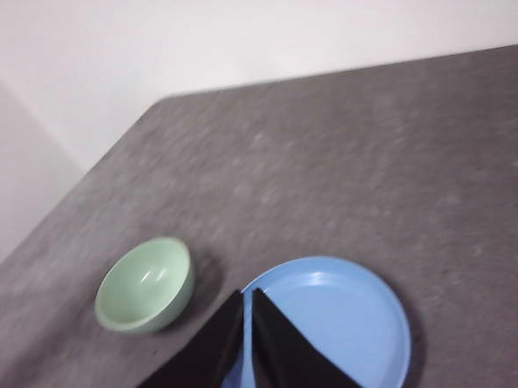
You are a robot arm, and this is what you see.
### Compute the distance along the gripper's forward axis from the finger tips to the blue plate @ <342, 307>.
25 centimeters.

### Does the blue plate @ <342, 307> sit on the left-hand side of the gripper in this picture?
No.

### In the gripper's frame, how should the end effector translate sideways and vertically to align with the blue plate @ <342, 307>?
Right: 10 centimeters / down: 18 centimeters.

